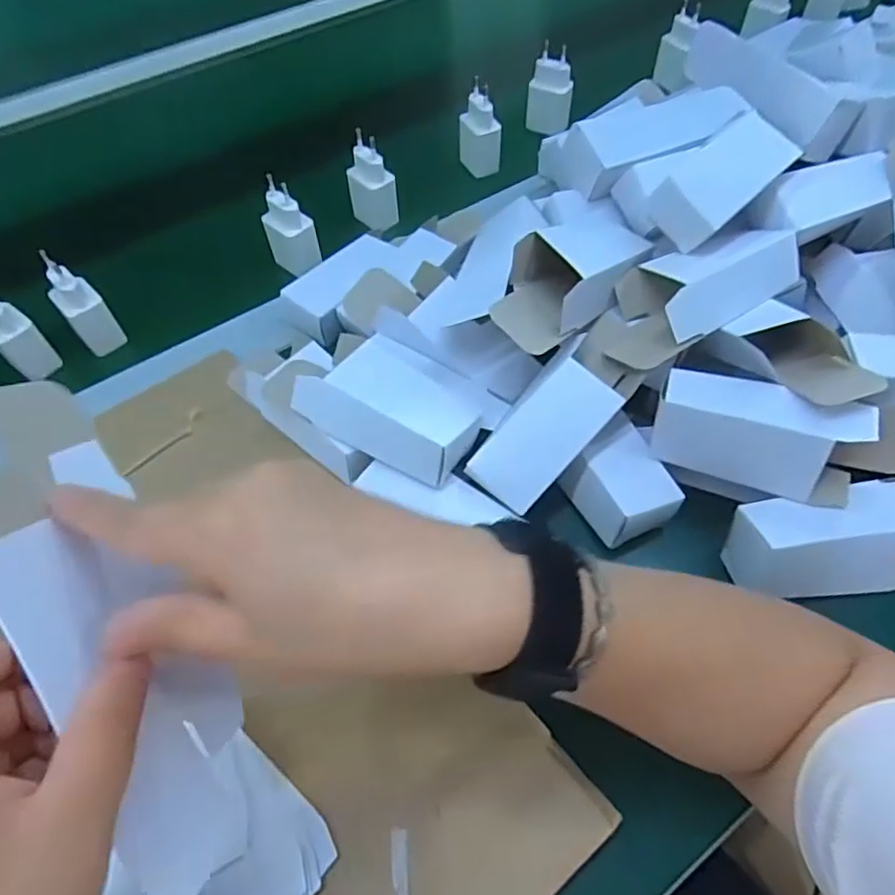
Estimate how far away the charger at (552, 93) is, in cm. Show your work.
Endpoints: (547, 40), (534, 132)
Physical span ≈ 9.2 cm
Apparent span = √((547 − 534)² + (132 − 40)²) = 93 px
Focal length ≈ 630 px
Depth = focal length × physical span ÷ apparent span = 630 × 9.2 ÷ 93 = 62.3 cm
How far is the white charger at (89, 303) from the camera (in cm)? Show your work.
Endpoints: (39, 251), (116, 350)
Physical span ≈ 9.5 cm
Apparent span = √((116 − 39)² + (350 − 251)²) = 125 px
Depth = focal length × physical span ÷ apparent span = 630 × 9.5 ÷ 125 = 47.9 cm
